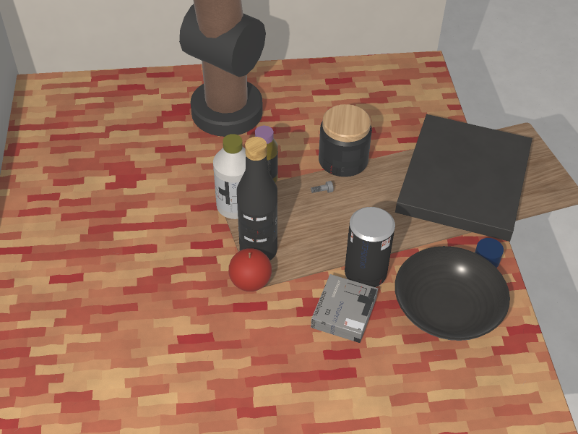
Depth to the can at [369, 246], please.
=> 119cm.
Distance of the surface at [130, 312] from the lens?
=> 125cm.
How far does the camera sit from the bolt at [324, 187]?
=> 140cm.
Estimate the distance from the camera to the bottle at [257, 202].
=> 120cm.
